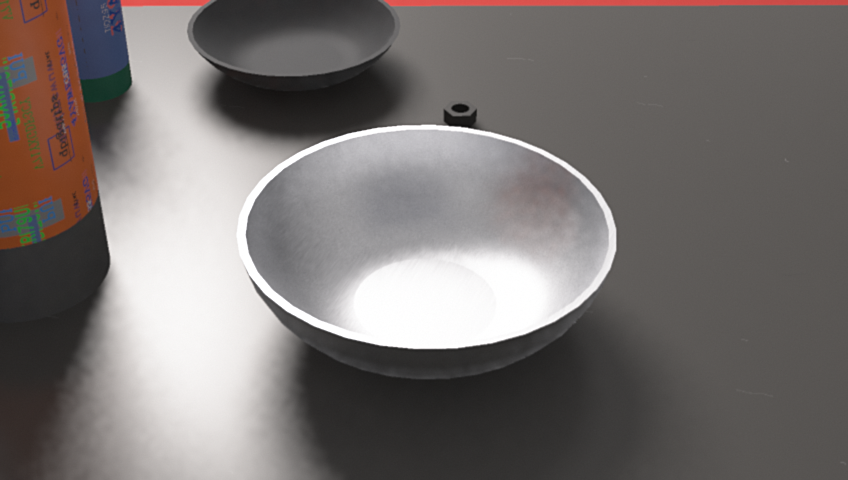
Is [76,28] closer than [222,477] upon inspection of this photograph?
No

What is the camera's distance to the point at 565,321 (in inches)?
18.56

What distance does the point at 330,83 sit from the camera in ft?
2.224

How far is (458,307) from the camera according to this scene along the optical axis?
1.761 feet

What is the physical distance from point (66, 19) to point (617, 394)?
0.890 ft

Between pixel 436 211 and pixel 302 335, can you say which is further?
pixel 436 211

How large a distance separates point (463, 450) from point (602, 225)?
118 mm

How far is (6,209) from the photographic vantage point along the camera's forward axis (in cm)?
49.7

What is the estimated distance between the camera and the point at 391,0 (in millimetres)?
2954

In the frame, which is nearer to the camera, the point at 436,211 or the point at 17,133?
the point at 17,133

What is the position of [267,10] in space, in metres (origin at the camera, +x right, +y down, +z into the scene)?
(-0.097, -0.142, 0.750)

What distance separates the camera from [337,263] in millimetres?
556

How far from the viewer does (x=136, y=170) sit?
629 mm

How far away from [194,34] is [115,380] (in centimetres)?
26.5

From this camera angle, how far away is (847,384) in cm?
50.6

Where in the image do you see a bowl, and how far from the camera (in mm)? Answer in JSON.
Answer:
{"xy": [293, 40], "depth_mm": 740}

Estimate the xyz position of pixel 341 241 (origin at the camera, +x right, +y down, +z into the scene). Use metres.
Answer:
(-0.038, 0.001, 0.564)

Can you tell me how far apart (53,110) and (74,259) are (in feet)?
0.240
